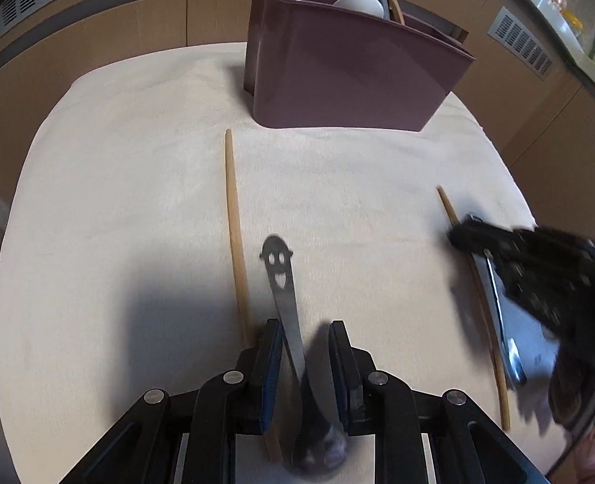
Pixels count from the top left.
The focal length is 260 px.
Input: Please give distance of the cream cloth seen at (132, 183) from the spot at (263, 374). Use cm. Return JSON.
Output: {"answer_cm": 14.6}
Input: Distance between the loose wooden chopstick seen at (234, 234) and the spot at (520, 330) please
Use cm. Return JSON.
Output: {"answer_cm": 23.1}
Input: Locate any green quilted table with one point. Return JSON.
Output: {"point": null}
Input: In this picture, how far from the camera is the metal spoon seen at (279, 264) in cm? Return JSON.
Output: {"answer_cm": 13.9}
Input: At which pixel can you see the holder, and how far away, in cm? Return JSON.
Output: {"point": [345, 76], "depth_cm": 15.6}
